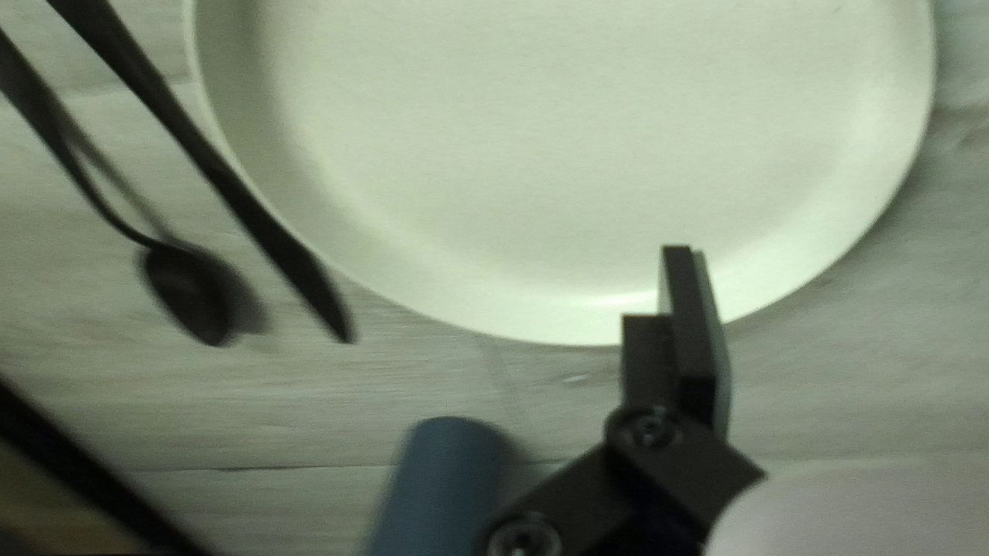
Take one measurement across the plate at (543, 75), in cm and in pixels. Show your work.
Real size ~ 25.0 cm
Edges: (208, 112), (926, 112)
Size in the image = 926 - 208 = 718 px
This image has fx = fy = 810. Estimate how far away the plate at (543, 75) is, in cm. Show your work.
Depth = focal length * real size / size in the image = 810 * 25.0 / 718 = 28.2 cm
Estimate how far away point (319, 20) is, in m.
0.281
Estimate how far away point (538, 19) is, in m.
0.277
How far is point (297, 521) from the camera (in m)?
0.633
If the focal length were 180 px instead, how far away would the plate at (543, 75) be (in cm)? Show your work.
Depth = focal length * real size / size in the image = 180 * 25.0 / 718 = 6.3 cm
